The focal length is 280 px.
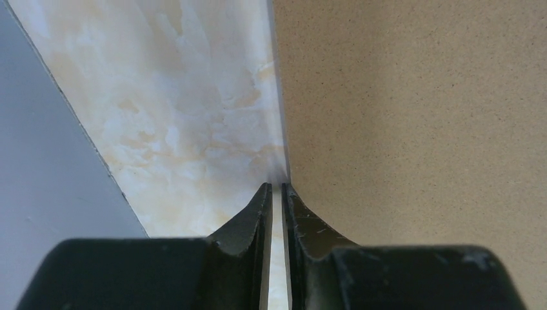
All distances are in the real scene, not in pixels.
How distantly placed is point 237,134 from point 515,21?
11.7cm

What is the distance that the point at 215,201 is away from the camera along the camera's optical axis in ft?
0.545

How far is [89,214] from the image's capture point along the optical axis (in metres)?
0.196

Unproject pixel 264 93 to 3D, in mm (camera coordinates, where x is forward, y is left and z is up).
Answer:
(127, 6, 28)

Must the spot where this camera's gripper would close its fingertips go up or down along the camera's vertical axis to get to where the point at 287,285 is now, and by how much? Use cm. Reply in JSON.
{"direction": "down", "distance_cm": 6.9}

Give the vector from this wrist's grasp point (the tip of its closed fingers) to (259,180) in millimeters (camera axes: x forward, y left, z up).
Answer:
(2, 10, 6)

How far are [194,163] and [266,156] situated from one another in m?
0.043

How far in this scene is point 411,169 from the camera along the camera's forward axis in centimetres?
12.7

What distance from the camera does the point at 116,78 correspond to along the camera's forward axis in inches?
5.51

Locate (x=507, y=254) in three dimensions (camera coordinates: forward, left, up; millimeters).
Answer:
(138, -115, -50)

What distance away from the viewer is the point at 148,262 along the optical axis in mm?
32

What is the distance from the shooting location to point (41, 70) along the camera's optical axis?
14.8cm

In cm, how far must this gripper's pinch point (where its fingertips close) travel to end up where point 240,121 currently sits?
4.2

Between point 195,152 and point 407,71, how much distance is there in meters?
0.109

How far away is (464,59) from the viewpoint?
0.102 meters

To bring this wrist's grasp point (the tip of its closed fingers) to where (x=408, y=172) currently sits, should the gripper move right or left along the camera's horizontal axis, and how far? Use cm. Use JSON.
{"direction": "right", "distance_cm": 6.0}

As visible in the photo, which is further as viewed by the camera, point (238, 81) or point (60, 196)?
point (60, 196)

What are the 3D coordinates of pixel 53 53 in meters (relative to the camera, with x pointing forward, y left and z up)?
(0.140, 0.115, 0.052)

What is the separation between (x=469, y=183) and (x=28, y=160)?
0.811 feet

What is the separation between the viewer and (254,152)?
14.3cm

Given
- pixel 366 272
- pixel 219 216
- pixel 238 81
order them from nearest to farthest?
pixel 366 272 → pixel 238 81 → pixel 219 216

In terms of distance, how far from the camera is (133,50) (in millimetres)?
130

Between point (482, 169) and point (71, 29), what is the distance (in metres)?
0.199

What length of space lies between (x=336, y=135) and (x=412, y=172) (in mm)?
39

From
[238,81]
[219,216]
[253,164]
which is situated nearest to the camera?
[238,81]

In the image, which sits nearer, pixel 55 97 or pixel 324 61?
pixel 324 61

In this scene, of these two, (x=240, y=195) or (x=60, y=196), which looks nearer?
(x=240, y=195)
